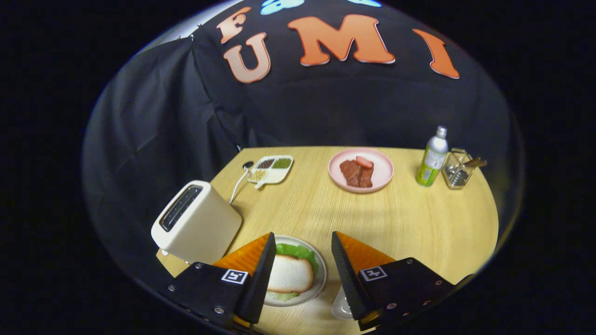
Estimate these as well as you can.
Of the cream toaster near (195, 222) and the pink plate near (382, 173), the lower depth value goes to the cream toaster.
